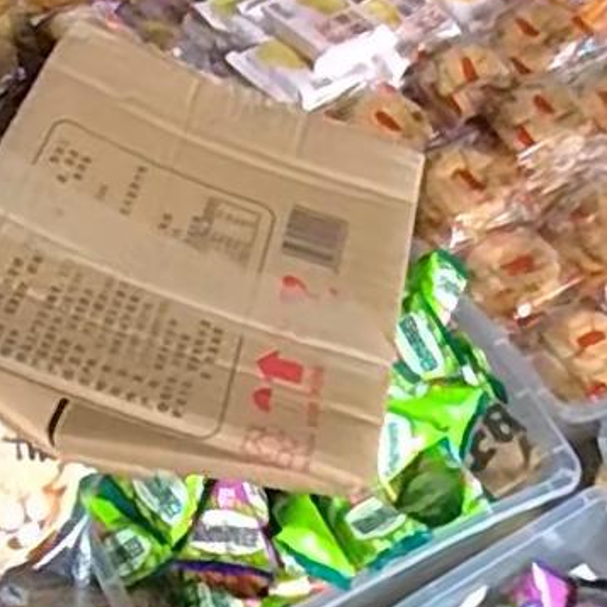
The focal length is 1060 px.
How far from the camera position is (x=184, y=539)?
1.980 feet

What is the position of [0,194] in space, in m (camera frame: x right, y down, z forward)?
(-0.174, -0.062, 0.591)

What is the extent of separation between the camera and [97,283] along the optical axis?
0.589 meters

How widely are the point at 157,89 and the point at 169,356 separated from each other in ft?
0.696

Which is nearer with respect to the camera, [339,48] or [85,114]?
[85,114]

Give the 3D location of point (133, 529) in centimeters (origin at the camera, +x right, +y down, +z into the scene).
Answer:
(-9.8, 13.0, 60.6)

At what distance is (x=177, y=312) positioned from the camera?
0.596 meters

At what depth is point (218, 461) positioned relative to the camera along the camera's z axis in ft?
1.795

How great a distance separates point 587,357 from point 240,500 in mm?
275

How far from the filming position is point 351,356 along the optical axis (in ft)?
1.988

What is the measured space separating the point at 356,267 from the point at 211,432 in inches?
6.65

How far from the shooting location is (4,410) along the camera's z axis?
1.837ft

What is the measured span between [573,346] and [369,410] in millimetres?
218

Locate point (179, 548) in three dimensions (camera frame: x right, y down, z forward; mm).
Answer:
(-71, 140, 604)

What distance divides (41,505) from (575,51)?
56.2 centimetres

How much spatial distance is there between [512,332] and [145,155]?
281 mm

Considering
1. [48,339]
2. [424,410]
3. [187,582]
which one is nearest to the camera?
[48,339]

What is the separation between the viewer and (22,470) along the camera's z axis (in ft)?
1.889

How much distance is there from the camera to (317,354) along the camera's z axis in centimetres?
60.4

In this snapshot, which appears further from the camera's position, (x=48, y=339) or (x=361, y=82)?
(x=361, y=82)

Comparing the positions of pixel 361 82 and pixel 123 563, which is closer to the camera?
pixel 123 563

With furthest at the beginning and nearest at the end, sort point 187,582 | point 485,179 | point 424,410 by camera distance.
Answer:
point 485,179 → point 424,410 → point 187,582

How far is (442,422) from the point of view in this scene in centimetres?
69.4
